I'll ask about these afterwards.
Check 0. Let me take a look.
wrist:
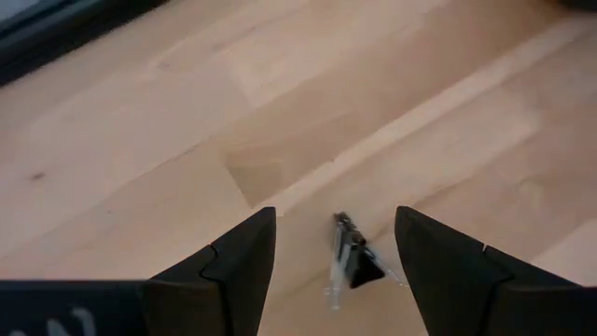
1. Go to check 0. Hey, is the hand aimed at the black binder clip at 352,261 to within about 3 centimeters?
no
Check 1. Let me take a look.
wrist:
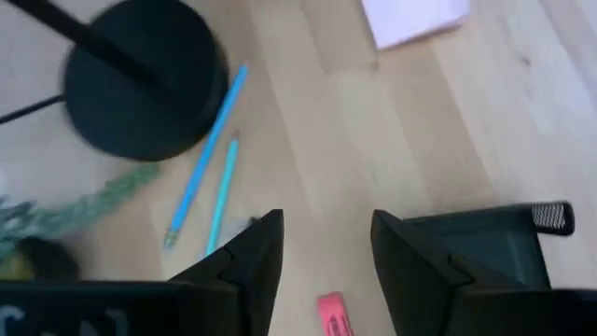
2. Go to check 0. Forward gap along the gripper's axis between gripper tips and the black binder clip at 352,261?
3.0 centimeters
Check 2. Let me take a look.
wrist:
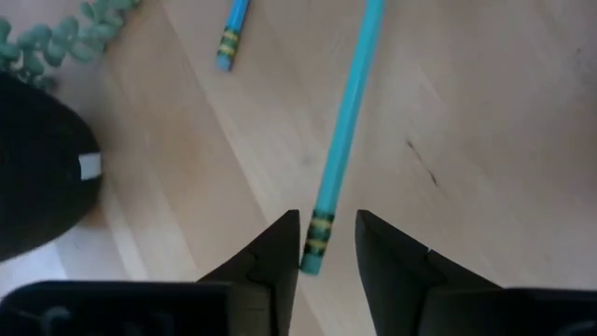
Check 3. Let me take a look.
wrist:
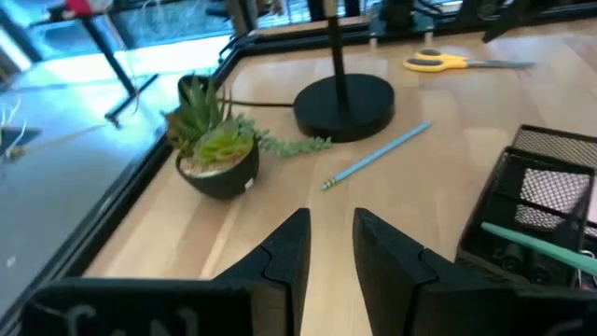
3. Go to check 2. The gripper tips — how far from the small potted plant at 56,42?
17.4 centimeters
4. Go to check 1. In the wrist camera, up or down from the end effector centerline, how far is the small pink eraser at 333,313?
13.1 centimeters down
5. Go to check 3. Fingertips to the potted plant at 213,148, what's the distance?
25.7 centimeters
